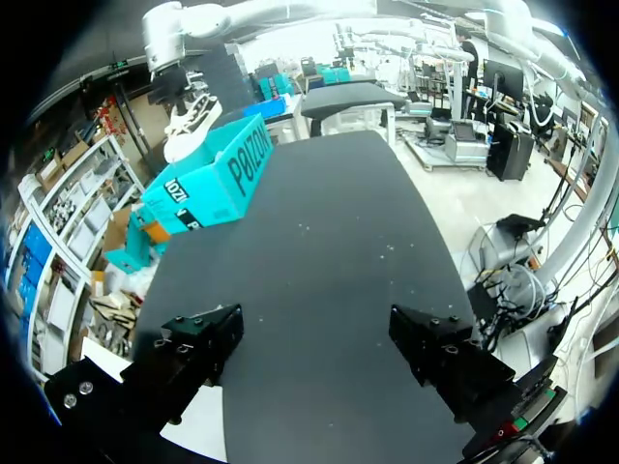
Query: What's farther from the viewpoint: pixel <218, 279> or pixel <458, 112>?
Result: pixel <458, 112>
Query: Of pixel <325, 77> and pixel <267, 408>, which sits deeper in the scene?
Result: pixel <325, 77>
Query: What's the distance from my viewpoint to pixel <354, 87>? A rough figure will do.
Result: 1544mm
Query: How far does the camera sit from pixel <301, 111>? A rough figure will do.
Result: 1134mm
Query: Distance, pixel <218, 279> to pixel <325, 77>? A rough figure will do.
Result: 2893mm
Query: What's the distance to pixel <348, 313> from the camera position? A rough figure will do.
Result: 273mm
